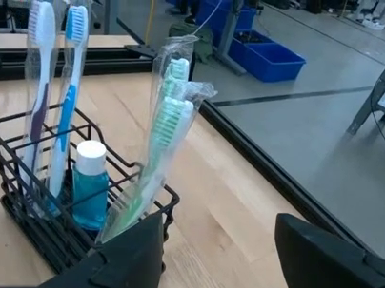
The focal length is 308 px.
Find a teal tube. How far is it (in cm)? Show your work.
Location: (87, 186)
Edge pixels: (72, 186), (108, 186)
Size in the image = 108 - 72 = 36 px
Actual size ≈ 2.9 cm
Depth = focal length * actual size / size in the image = 308 * 2.9 / 36 = 24.8 cm
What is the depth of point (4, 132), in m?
0.384
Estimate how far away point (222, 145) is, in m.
0.470
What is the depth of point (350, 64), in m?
3.971
